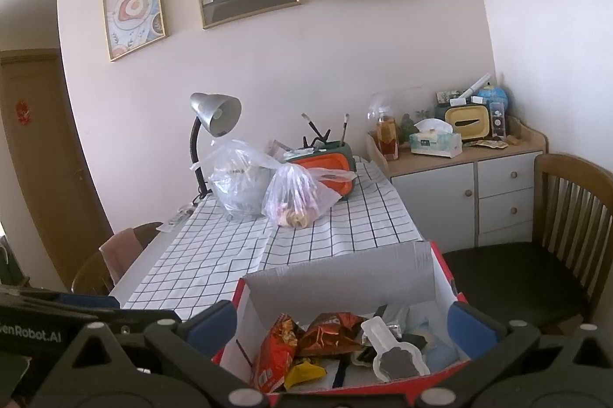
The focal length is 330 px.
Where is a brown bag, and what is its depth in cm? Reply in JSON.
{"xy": [336, 332], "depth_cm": 38.2}
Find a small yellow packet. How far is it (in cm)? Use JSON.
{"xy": [303, 374], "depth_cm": 35.3}
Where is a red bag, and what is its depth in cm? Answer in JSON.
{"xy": [273, 356], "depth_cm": 34.4}
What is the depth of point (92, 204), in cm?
217.7
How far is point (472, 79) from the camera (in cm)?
116.7
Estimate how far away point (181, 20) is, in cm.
95.6
